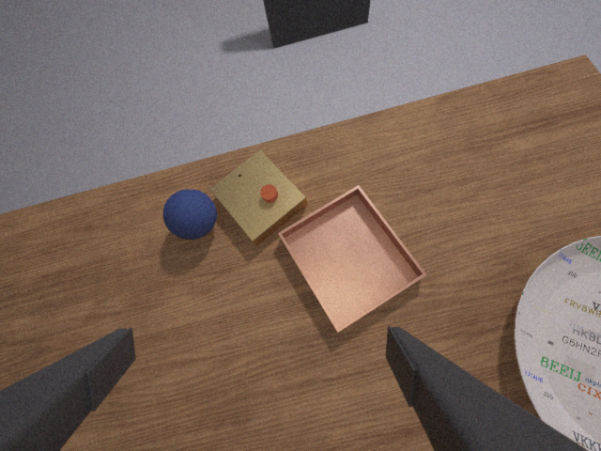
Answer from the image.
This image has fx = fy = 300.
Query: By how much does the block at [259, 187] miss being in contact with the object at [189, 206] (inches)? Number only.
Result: 0.3
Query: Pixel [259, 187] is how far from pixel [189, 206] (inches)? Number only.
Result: 3.7
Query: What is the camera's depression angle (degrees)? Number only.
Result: 70
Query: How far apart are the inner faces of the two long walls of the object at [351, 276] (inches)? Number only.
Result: 4.6
